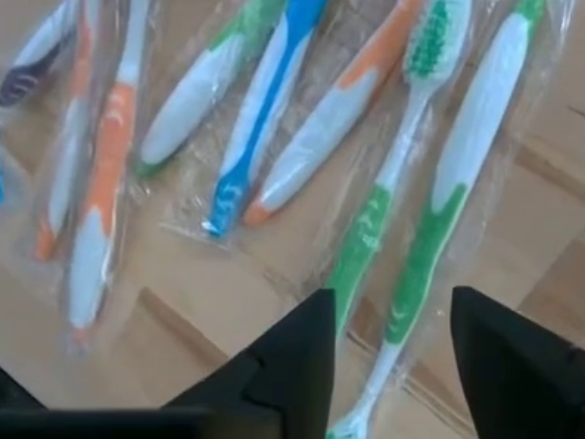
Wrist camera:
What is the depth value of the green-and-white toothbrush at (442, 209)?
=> Looks like 5.6 in.
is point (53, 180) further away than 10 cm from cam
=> yep
